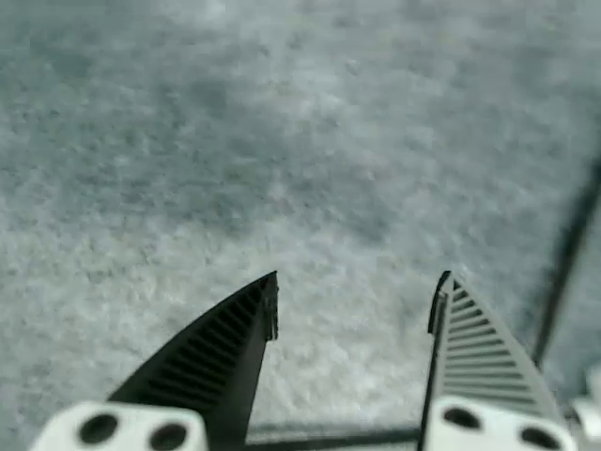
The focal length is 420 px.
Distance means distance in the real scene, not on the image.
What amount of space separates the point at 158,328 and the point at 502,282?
0.122 m

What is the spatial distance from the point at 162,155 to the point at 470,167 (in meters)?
0.100

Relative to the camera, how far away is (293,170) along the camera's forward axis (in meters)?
0.140

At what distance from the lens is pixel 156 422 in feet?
0.238

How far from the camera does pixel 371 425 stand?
0.158 m

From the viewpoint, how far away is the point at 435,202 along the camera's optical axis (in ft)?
0.460

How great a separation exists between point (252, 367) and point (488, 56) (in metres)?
0.114

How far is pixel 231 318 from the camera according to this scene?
10.9 centimetres

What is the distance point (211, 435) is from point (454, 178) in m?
0.105

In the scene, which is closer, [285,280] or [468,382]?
[468,382]

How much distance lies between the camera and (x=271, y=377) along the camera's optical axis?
15.6cm

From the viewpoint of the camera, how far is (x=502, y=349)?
0.090 meters

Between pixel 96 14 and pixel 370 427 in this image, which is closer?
pixel 96 14

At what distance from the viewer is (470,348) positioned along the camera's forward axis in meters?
0.092

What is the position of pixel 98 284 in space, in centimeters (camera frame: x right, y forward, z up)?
(-7.1, 15.0, -2.0)

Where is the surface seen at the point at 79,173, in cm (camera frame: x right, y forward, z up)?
(-7.4, 14.2, 1.8)

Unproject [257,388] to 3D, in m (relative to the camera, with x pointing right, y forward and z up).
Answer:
(-0.016, 0.157, -0.059)

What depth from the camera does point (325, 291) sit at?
0.148 meters

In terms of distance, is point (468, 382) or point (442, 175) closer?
point (468, 382)

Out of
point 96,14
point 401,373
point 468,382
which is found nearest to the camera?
point 468,382

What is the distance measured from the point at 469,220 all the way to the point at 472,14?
2.48 inches

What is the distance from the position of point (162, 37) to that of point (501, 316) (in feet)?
0.474

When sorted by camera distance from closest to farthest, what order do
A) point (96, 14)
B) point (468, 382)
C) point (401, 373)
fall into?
point (468, 382)
point (96, 14)
point (401, 373)
